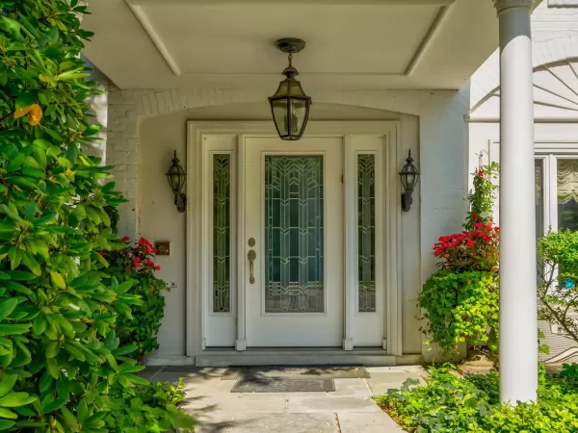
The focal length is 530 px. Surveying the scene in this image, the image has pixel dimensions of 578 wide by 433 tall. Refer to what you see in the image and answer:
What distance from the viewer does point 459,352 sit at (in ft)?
16.7

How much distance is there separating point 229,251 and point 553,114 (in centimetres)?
356

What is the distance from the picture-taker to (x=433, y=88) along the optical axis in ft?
17.1

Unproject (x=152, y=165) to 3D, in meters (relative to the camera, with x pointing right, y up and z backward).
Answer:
(-1.37, 0.52, -5.37)

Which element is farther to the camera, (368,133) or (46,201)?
(368,133)

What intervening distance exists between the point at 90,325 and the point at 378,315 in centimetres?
418

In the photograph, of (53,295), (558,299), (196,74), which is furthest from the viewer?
(196,74)

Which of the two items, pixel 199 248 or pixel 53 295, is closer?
pixel 53 295

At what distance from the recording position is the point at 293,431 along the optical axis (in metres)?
3.35

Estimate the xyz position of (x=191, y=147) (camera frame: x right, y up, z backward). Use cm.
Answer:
(-98, 69, -537)

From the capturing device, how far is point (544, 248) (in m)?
3.86

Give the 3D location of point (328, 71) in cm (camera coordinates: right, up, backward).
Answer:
(35, 127, -467)

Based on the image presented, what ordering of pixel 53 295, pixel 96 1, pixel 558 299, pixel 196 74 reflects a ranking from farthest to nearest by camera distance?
pixel 196 74
pixel 558 299
pixel 96 1
pixel 53 295

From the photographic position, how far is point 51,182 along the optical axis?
137 cm

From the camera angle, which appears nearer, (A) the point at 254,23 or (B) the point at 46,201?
(B) the point at 46,201

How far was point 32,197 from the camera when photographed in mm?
1293

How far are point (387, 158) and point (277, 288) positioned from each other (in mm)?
1737

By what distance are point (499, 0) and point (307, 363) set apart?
3582mm

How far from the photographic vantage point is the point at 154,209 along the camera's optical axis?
535cm

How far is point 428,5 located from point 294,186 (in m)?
2.59

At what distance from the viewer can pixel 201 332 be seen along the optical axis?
5.32 m

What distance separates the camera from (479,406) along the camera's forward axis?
3.09 metres

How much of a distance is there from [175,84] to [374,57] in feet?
6.28
